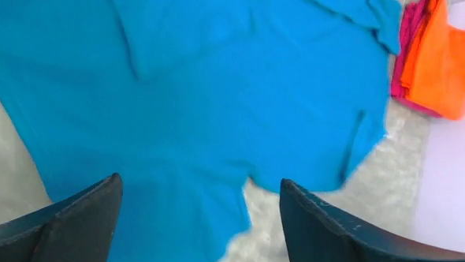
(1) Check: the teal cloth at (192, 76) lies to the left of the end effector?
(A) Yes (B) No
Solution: A
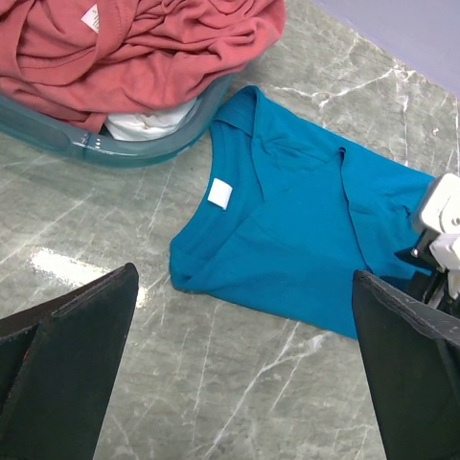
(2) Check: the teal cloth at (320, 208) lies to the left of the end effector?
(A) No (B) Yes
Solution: A
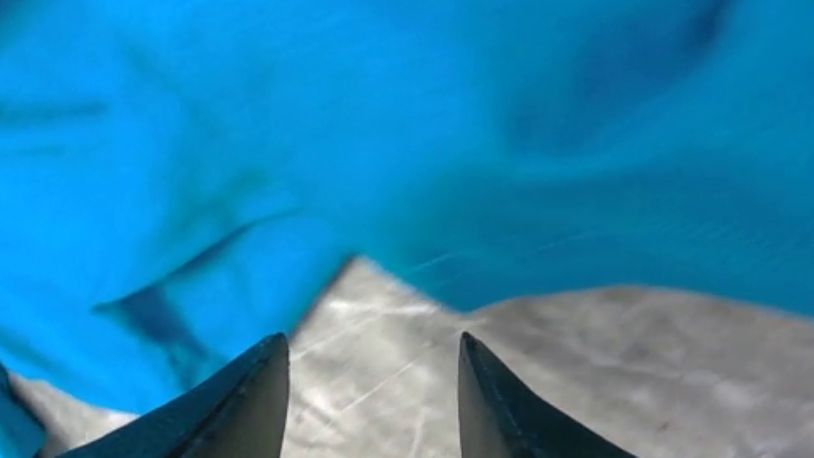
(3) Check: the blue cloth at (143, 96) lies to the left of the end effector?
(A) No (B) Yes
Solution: B
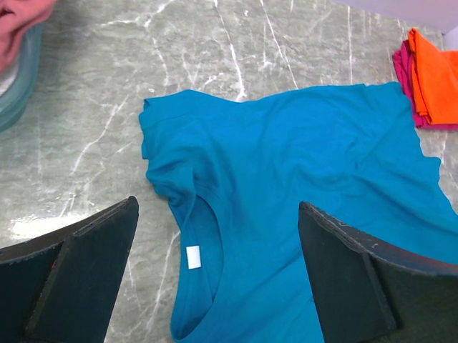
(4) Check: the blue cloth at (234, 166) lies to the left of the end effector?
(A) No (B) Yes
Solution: A
